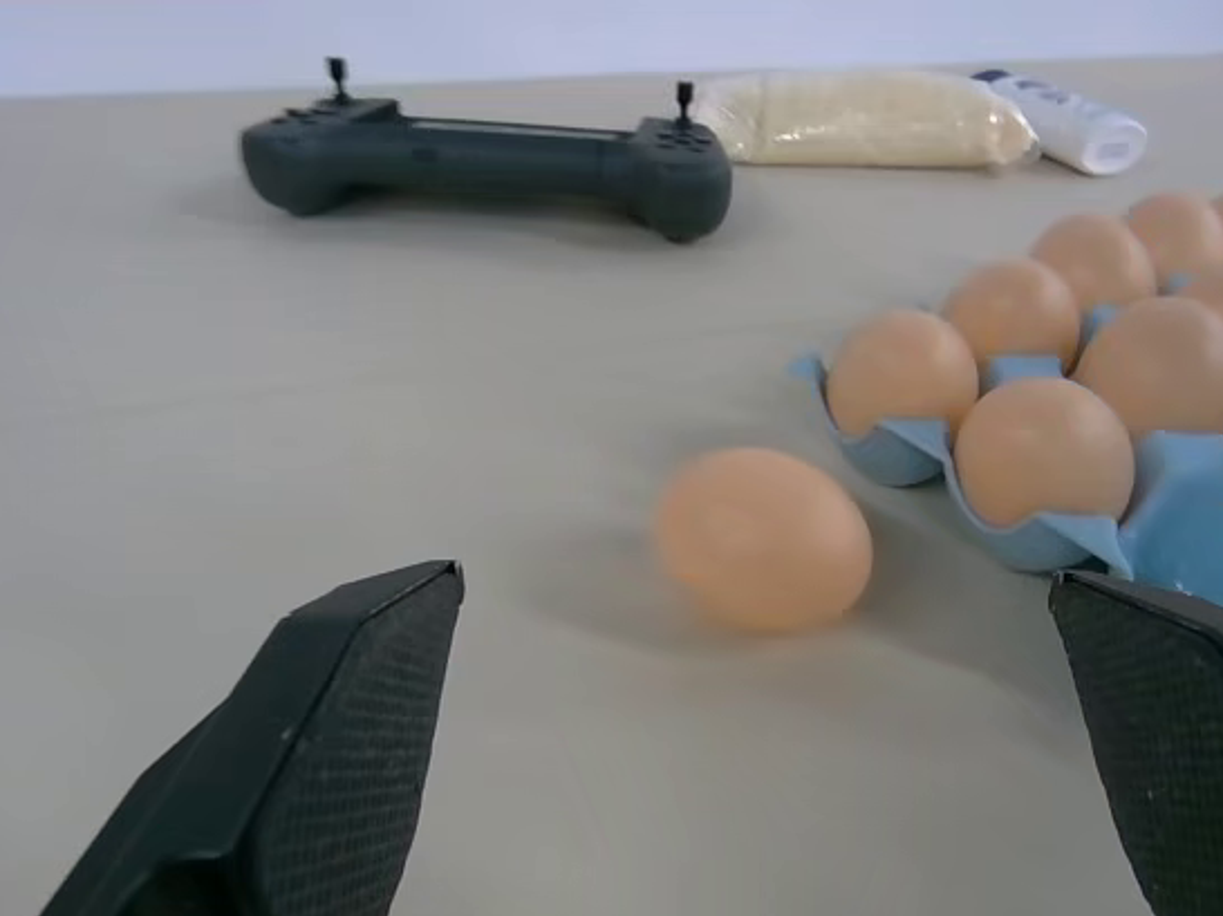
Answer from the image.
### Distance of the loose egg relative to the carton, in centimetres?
about 9.8 cm

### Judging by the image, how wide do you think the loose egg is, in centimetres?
about 4.6 cm

